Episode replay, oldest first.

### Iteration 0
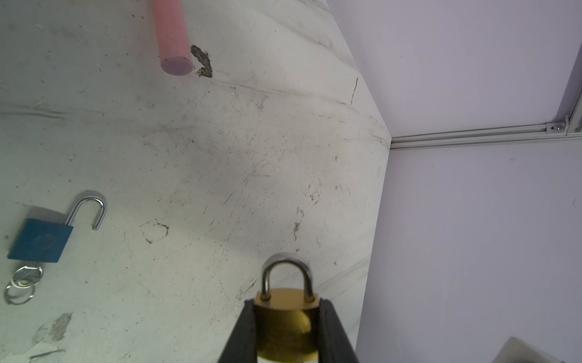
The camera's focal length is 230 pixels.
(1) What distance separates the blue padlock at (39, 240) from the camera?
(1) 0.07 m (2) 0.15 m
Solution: (2)
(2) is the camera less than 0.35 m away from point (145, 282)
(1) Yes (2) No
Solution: (1)
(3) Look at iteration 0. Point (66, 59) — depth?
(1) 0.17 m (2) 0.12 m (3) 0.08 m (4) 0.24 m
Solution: (1)

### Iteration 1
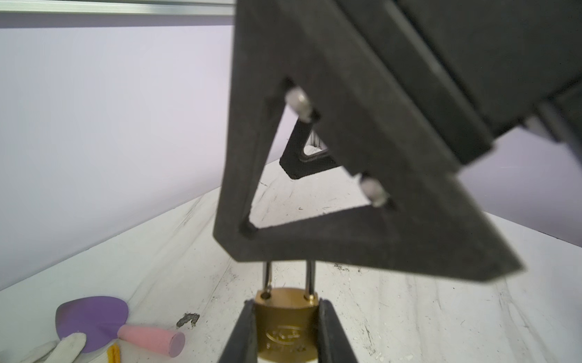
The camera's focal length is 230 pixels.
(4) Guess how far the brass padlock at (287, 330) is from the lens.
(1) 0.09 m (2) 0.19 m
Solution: (1)
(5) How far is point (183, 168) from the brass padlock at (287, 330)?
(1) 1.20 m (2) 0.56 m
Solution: (2)
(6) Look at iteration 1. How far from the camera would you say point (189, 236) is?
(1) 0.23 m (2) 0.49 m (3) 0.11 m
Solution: (2)
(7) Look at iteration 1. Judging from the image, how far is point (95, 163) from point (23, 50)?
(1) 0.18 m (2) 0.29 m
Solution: (1)
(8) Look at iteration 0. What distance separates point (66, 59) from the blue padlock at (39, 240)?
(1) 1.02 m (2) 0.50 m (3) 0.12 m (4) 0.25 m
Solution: (3)
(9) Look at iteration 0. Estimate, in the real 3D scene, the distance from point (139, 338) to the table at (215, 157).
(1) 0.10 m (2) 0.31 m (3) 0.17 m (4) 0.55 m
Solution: (3)
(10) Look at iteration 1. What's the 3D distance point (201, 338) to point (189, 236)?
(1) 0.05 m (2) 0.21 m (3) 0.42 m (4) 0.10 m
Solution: (2)
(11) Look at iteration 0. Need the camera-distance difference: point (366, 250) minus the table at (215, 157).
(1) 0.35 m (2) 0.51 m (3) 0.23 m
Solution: (1)
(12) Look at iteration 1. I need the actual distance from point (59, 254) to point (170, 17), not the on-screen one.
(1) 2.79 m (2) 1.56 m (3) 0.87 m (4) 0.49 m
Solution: (4)
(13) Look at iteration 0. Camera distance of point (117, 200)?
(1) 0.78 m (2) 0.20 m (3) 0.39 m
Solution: (2)
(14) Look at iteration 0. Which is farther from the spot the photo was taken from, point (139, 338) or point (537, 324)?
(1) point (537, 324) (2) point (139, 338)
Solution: (1)
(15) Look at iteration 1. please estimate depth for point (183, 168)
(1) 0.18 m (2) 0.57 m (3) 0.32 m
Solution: (2)
